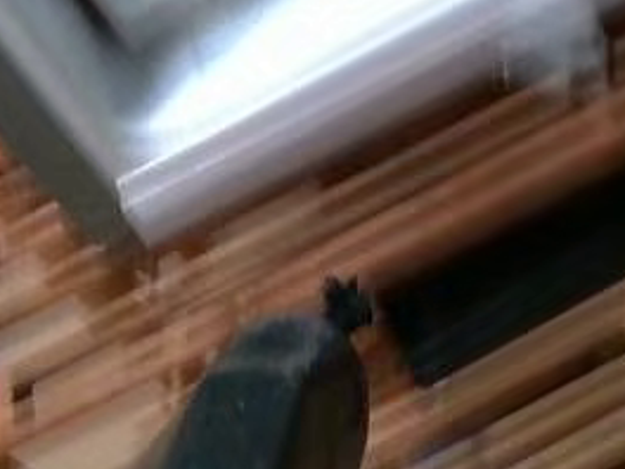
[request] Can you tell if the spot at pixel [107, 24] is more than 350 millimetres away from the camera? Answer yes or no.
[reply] yes
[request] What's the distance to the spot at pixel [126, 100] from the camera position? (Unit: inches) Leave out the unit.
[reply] 16.8
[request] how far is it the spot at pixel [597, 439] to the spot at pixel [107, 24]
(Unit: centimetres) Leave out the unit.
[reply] 32.9
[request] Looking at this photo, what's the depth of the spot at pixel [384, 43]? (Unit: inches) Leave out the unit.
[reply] 15.6
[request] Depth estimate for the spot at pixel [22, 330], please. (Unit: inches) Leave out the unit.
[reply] 17.6
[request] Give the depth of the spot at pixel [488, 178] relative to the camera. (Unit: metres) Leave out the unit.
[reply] 0.383
